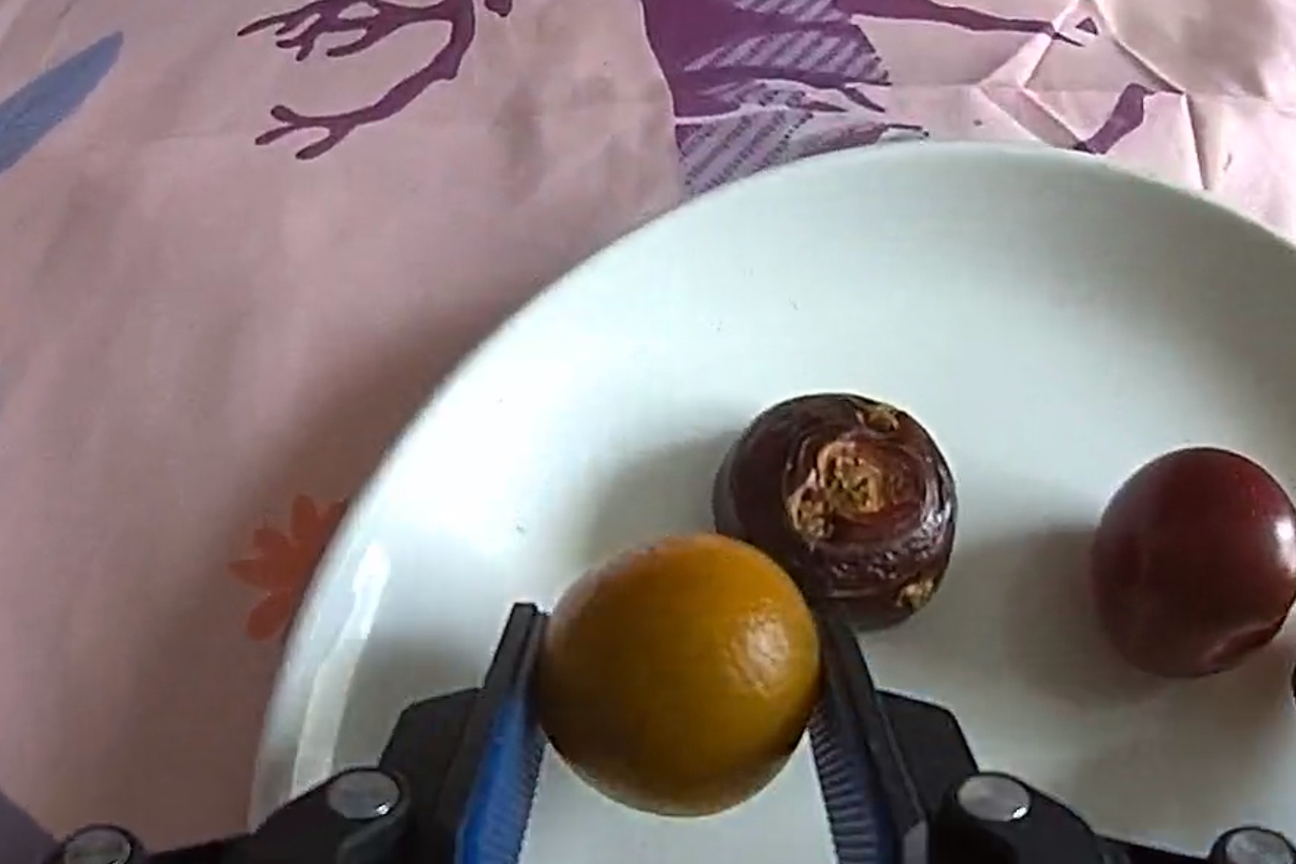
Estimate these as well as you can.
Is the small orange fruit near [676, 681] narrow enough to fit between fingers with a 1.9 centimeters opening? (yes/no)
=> no
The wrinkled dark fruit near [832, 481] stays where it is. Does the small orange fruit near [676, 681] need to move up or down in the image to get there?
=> up
